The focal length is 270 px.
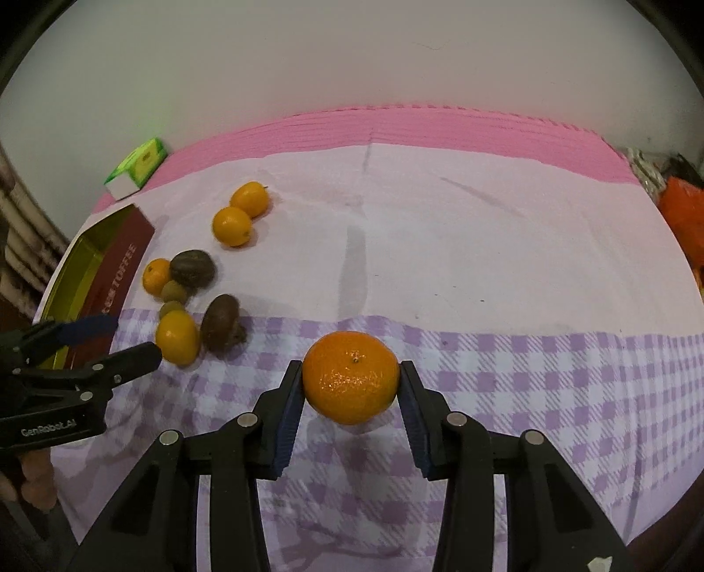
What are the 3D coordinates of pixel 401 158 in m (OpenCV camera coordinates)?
(0.058, -0.158, 0.274)

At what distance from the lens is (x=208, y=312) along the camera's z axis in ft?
0.545

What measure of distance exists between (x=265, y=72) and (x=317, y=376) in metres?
0.480

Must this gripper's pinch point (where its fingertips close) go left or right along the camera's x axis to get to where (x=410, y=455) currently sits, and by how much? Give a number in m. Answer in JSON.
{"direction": "right", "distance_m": 0.030}

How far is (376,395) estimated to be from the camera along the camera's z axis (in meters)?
0.100

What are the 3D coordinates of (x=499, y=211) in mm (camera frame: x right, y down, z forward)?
(137, -79, 214)

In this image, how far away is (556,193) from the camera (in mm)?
222

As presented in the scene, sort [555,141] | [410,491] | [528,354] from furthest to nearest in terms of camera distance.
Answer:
[555,141] > [528,354] > [410,491]

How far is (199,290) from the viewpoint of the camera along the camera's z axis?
0.704 ft

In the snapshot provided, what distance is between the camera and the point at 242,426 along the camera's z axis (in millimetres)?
73

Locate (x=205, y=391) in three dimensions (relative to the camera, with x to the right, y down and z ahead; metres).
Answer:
(-0.103, 0.066, 0.165)

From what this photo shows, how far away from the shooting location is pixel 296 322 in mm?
184

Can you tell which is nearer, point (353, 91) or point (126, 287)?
point (126, 287)

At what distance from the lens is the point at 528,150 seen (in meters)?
0.270

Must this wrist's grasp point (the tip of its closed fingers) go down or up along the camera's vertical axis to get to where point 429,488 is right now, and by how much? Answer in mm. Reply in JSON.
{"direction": "down", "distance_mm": 60}

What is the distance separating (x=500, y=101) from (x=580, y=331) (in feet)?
1.319

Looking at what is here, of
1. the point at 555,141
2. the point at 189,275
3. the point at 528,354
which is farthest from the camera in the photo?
the point at 555,141

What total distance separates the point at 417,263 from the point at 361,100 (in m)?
0.350

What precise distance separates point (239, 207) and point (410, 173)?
0.576 ft

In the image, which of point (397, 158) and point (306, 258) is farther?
point (397, 158)

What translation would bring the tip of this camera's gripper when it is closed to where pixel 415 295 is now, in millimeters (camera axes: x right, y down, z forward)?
(43, -39, 52)

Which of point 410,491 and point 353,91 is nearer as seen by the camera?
point 410,491

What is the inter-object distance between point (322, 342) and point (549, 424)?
14.9 centimetres

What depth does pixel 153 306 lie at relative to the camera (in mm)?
214

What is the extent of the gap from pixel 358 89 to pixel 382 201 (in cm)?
27.8

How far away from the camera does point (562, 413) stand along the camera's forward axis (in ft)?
0.403

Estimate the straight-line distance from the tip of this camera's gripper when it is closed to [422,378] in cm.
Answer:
4.9
